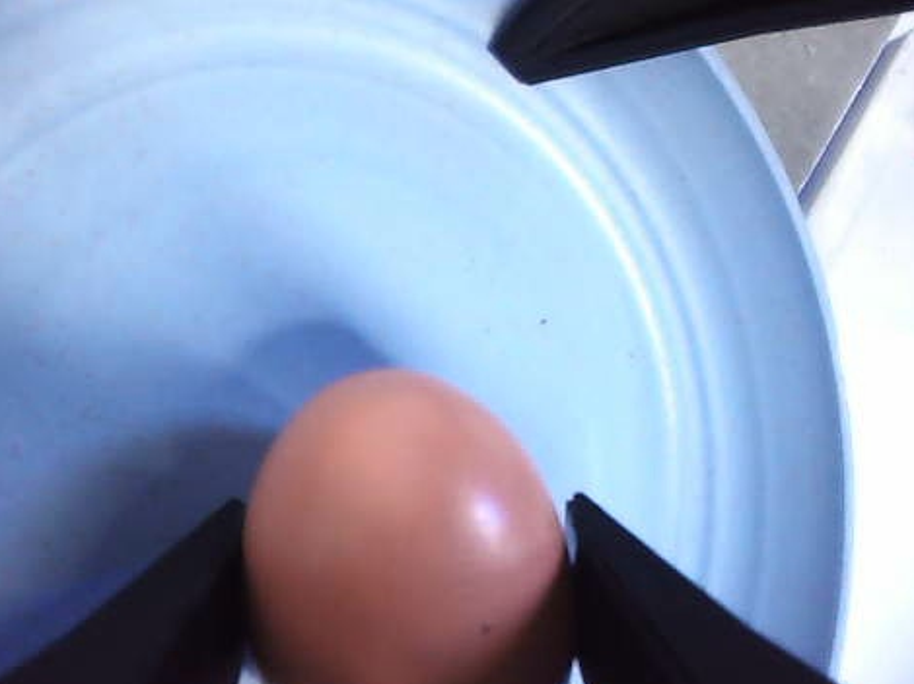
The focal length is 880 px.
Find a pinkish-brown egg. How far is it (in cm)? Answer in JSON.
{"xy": [407, 543], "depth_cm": 9.7}
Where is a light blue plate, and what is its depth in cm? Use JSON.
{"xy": [160, 144], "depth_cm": 12.3}
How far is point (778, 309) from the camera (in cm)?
15.7
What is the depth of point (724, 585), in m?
0.158
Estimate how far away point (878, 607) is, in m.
0.290
